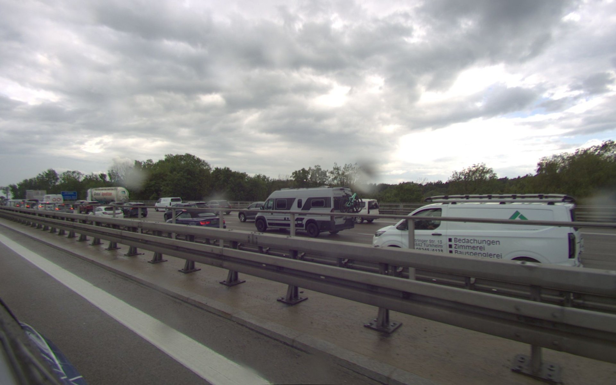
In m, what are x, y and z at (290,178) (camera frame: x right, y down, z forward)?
(-2.72, -2.72, 69.61)

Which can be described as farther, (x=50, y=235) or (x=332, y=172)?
(x=332, y=172)

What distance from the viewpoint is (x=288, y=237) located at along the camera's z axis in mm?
16985

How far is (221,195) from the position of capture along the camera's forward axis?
73766mm

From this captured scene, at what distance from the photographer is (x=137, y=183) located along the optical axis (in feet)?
257

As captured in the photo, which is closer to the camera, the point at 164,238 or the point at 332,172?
the point at 164,238

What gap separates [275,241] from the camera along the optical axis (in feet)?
51.5

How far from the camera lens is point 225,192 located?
7357 cm

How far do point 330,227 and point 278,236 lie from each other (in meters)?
3.28

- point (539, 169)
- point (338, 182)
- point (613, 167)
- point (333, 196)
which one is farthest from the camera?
point (338, 182)

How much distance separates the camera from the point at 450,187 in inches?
2853

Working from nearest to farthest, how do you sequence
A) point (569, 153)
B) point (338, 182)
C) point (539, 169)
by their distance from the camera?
1. point (569, 153)
2. point (539, 169)
3. point (338, 182)

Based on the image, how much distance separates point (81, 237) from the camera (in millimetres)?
10646

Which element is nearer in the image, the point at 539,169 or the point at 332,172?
the point at 539,169

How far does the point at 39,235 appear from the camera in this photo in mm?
12479

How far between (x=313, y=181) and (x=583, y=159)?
43.4m

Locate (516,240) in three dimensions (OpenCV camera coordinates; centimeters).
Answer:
(478, 107, 718)

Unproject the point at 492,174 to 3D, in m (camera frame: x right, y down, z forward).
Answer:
(43.44, -3.81, 73.56)

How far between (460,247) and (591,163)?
1550 inches

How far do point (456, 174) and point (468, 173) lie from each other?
2658 mm

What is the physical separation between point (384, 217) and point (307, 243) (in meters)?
10.2

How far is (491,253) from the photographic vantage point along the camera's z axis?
7492mm

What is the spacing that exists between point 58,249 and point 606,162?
4761cm
